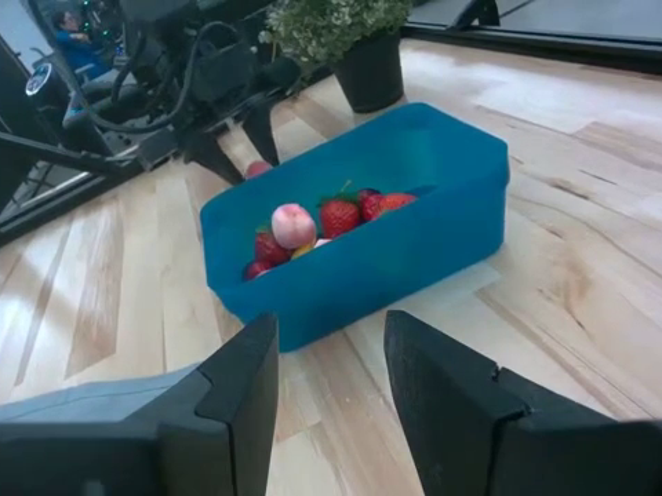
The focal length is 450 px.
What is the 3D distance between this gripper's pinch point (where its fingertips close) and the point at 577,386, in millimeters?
157

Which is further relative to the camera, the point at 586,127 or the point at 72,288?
the point at 72,288

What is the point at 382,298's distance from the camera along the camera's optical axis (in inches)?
11.04

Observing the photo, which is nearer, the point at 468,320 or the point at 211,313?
the point at 468,320

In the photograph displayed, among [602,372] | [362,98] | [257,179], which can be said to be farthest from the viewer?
[362,98]

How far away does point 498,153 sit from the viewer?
267mm

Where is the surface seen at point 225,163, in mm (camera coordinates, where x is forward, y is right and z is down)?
(450, -109, -87)

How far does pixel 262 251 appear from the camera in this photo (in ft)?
1.110

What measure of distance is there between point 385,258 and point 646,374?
0.129m

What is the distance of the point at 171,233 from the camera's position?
47.7 cm

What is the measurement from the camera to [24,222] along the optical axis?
2.141 feet

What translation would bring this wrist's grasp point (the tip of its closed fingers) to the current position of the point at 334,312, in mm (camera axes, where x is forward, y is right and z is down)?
(164, 1, 20)

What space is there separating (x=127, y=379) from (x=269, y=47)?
0.367m

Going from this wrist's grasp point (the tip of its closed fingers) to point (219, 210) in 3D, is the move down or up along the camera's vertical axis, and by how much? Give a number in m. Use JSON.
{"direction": "up", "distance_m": 0.048}

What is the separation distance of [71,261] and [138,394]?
0.984ft

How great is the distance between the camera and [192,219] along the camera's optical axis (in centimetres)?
48.2

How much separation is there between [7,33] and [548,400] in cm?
578.6

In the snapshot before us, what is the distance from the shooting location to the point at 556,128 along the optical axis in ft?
1.244

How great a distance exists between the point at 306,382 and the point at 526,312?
0.420 ft

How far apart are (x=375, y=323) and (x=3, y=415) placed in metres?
0.297

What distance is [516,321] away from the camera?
24.9cm

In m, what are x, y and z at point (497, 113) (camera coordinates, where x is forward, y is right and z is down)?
(0.434, 0.154, -0.126)

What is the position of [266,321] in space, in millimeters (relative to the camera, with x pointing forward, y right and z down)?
(96, -14, 16)

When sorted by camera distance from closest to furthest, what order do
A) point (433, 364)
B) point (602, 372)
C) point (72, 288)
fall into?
point (433, 364) < point (602, 372) < point (72, 288)

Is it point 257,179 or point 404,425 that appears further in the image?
point 257,179

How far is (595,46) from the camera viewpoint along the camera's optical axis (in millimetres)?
434

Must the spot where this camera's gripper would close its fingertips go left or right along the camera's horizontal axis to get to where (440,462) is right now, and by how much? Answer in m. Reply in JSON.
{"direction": "right", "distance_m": 0.018}
